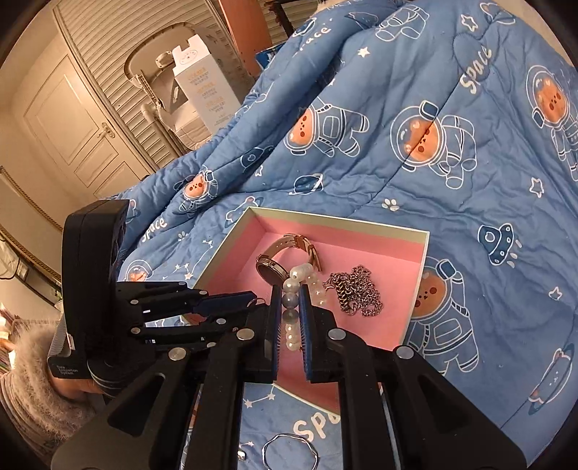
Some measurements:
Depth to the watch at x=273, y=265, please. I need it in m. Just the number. 0.206
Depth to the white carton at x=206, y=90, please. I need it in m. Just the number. 0.452
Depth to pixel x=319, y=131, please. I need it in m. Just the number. 0.239
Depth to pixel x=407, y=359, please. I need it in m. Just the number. 0.059
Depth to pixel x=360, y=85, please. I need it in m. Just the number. 0.186
